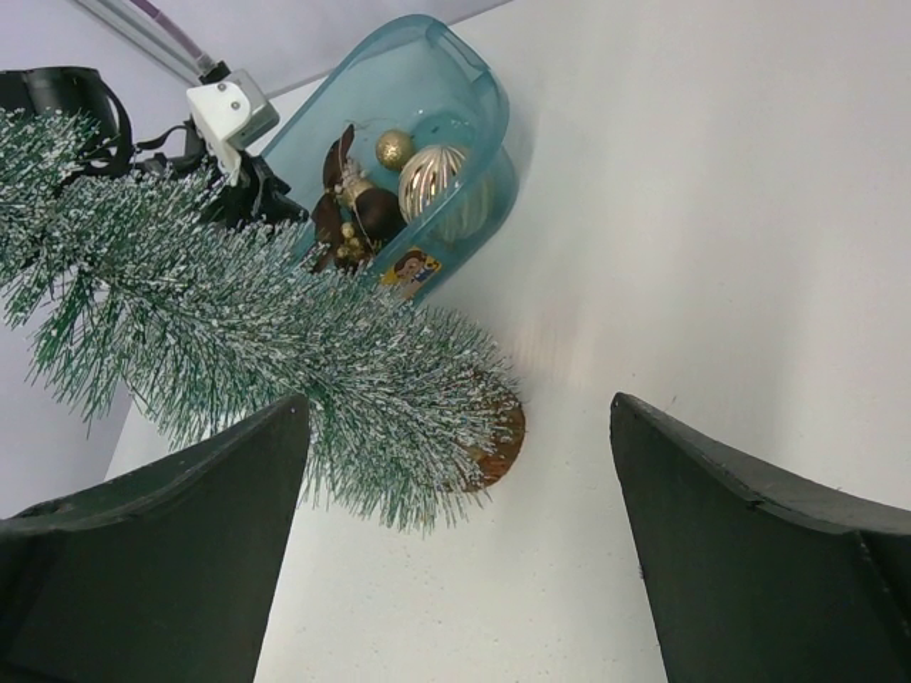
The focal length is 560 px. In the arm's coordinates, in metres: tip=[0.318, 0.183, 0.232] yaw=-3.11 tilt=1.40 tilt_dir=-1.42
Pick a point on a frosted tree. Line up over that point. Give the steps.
Frosted tree: at (188, 312)
Spot straight below the gripper: (686, 518)
Gap right in the image ≈ -0.129 m
Gap up in the image ≈ 0.066 m
Image right, in the arm's axes = (cos(yaw), sin(yaw)) = (cos(-3.11), sin(-3.11)) = (-1.000, -0.032)
Image up, in the arm's axes = (-sin(yaw), cos(yaw)) = (0.032, -1.000)
Move = gap right × image right + gap up × image up = -0.129 × (-1.000, -0.032) + 0.066 × (0.032, -1.000) = (0.131, -0.062) m
Goal = tip + move = (0.318, 0.183) + (0.131, -0.062) = (0.449, 0.121) m
Distance to move = √(0.131² + (-0.062)²) = 0.145 m
Lined up already (within 0.02 m)? 0.145 ≥ 0.02, so no
